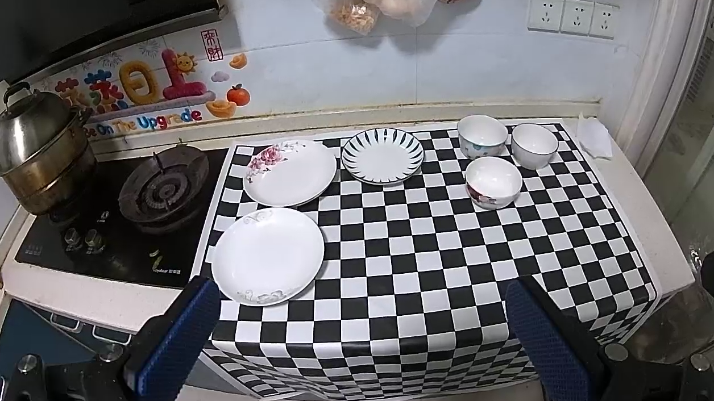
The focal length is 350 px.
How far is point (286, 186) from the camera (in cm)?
72.9
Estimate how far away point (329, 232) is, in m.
0.636
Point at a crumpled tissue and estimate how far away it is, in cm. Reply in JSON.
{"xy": [596, 137], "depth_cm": 73.0}
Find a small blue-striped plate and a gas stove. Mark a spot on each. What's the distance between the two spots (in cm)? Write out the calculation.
Small blue-striped plate: at (382, 155), depth ≈ 77.5 cm
Gas stove: at (155, 191), depth ≈ 71.7 cm
Difference across the image ≈ 53.7 cm
Depth difference = 77.5 − 71.7 = 5.8 cm
Total distance = √(difference across the image² + depth difference²) = √(53.7² + 5.8²) = 54.0 cm
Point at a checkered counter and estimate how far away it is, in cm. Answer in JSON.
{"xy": [416, 274], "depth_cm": 55.9}
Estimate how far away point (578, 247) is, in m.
0.554
